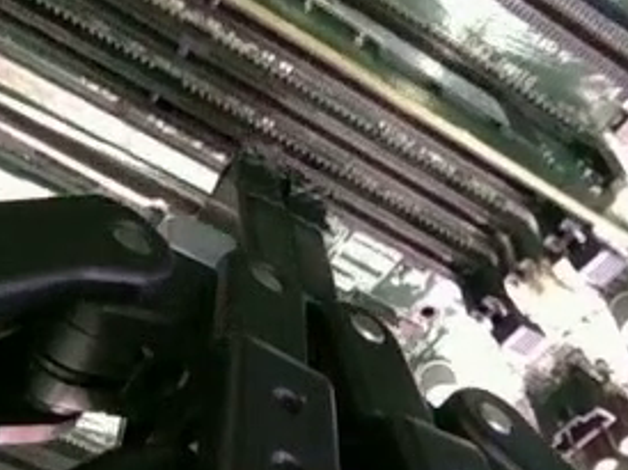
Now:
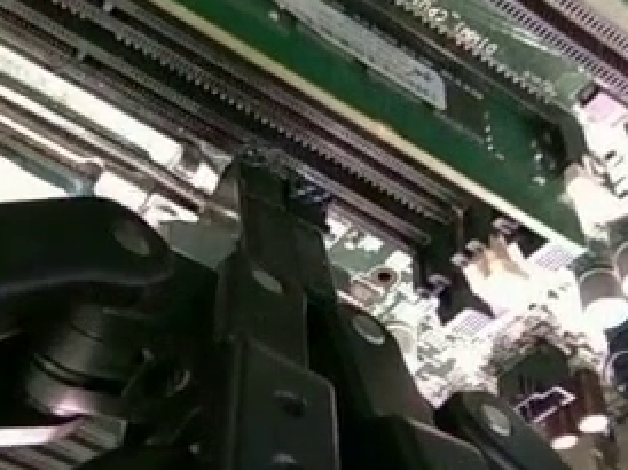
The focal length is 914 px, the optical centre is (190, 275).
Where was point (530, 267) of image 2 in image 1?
[580, 281]
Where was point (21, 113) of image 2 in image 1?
[89, 159]
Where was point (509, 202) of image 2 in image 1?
[580, 204]
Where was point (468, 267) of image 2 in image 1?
[519, 287]
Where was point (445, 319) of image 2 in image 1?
[501, 339]
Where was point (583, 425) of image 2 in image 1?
[622, 447]
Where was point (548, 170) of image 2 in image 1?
[598, 184]
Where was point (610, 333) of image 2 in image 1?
out of view
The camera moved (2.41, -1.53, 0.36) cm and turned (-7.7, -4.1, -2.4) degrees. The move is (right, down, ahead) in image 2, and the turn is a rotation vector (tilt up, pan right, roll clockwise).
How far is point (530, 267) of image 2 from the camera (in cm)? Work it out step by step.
Match in image 1: (580, 281)
Lens distortion: small
With the camera's turn undone = (580, 281) rotated by (7.7, 4.1, 2.4) degrees = (665, 174)
Parallax in x = 665 - 530 = 135 px
Pixels from centre = 665 - 190 = 475 px
Depth = (focal length * move right - pixels from centre * move ahead) / parallax = (914 * 2.41 - 475 * 0.36) / 135 = (2202.74 - 171) / 135 = 2031.74 / 135 = 15.0 cm
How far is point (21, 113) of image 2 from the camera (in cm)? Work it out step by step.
Match in image 1: (89, 159)
Lens distortion: small
With the camera's turn undone = (89, 159) rotated by (7.7, 4.1, 2.4) degrees = (161, 29)
Parallax in x = 161 - 21 = 140 px
Pixels from centre = 161 - 190 = -29 px
Depth = (focal length * move right - pixels from centre * move ahead) / parallax = (914 * 2.41 - (-29) * 0.36) / 140 = (2202.74 - (-10.44)) / 140 = 2213.18 / 140 = 15.8 cm
